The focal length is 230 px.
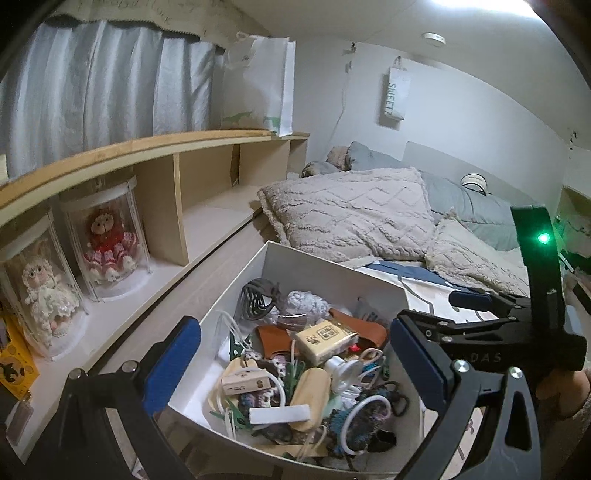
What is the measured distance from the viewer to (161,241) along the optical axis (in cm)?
45.2

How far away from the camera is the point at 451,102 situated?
2.711 feet

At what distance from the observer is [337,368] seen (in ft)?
0.842

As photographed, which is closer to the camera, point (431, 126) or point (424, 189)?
point (424, 189)

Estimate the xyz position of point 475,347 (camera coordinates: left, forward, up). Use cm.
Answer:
(-10.9, 9.4, -5.6)

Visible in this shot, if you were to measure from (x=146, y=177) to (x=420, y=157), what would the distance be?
4.206ft

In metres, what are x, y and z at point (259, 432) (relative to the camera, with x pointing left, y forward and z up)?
(0.039, 0.201, -0.206)

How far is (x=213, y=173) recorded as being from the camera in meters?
0.873

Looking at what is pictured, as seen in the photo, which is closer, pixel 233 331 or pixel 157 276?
pixel 233 331

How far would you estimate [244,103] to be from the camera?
66.2 centimetres

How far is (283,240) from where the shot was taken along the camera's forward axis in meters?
0.588

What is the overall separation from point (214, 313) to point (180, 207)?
0.853 ft

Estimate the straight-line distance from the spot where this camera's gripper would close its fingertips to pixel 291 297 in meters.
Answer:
0.273

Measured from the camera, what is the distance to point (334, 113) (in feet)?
3.596

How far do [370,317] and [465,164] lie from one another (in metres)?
1.226

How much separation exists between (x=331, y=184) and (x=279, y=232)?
0.276 m

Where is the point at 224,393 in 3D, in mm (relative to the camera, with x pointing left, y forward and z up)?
(81, 223, -164)

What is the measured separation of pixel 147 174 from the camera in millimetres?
373

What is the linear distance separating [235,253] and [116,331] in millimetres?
367

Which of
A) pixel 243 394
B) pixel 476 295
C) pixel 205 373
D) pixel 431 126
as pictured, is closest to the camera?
pixel 476 295

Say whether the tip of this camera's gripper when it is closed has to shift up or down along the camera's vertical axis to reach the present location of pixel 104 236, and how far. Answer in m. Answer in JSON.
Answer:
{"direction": "up", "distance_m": 0.069}

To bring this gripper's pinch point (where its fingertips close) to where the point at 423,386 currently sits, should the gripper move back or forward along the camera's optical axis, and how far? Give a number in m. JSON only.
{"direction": "back", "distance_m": 0.063}

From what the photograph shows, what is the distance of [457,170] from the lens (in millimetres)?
1000

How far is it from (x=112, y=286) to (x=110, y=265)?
0.142ft

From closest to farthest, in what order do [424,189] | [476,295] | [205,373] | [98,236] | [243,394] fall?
[476,295] < [243,394] < [205,373] < [98,236] < [424,189]

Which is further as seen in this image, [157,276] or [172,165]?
[157,276]

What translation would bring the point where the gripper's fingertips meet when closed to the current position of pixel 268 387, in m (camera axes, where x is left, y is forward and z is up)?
(0.028, 0.100, -0.121)
